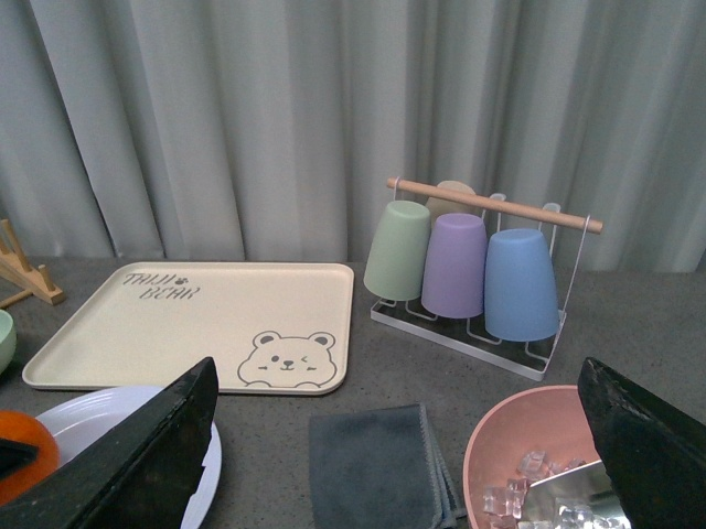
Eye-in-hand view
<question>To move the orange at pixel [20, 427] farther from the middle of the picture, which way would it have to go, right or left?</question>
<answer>Left</answer>
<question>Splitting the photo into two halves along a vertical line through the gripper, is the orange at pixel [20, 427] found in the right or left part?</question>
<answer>Left</answer>
